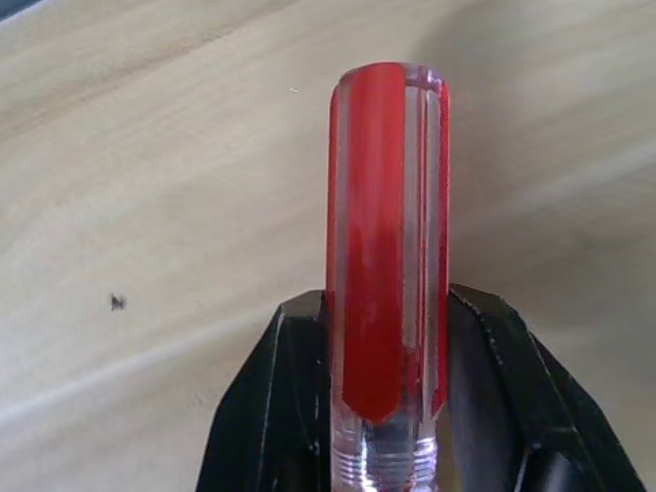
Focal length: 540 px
Comparing how far the point at (536, 155) and the small screwdriver near (386, 291) are from the camera, the farther is the point at (536, 155).
From the viewpoint, the point at (118, 349) is farther than the point at (312, 304) by approximately 4.0 cm.
Checking the point at (502, 48) against the point at (19, 161), the one with less depth is the point at (502, 48).
The depth of the point at (30, 379) is 14.0 cm.
The distance of the small screwdriver near (386, 291) from the point at (30, 379) is about 10.3 cm.
The vector from the point at (261, 138) to the point at (536, 155) has a length of 6.4 cm.
The distance between the lens and the point at (261, 138) is 13.3 cm.
